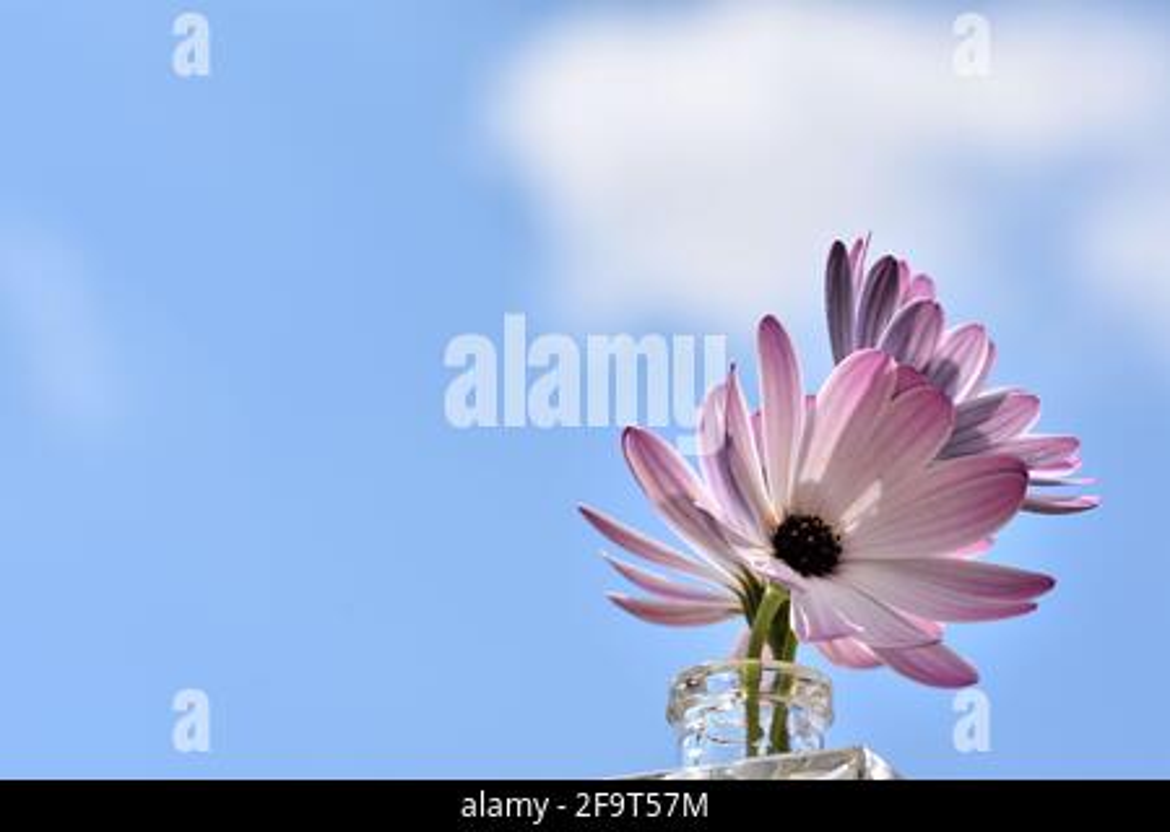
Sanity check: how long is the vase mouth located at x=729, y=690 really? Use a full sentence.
The physical length of the vase mouth located at x=729, y=690 comes to roughly 2.3 cm.

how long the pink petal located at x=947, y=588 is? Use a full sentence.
The estimated length of the pink petal located at x=947, y=588 is 2.9 cm.

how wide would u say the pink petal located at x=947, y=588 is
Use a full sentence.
The true width of the pink petal located at x=947, y=588 is 0.8 cm.

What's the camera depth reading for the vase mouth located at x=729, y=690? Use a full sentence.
The camera's distance to the vase mouth located at x=729, y=690 comes out to 44.2 cm.

